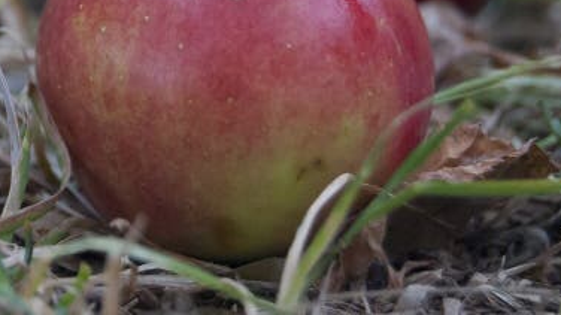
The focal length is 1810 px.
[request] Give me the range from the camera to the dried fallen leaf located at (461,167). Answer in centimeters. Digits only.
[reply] 32.1
